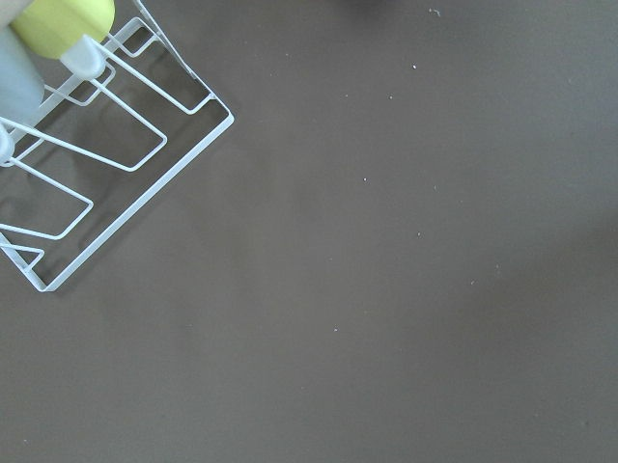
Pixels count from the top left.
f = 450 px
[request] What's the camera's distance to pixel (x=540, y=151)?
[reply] That's 38.7 cm.
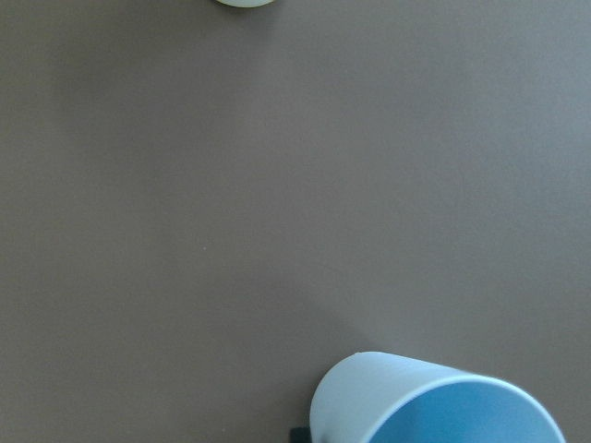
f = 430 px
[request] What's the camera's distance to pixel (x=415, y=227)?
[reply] That's 21.7 cm.
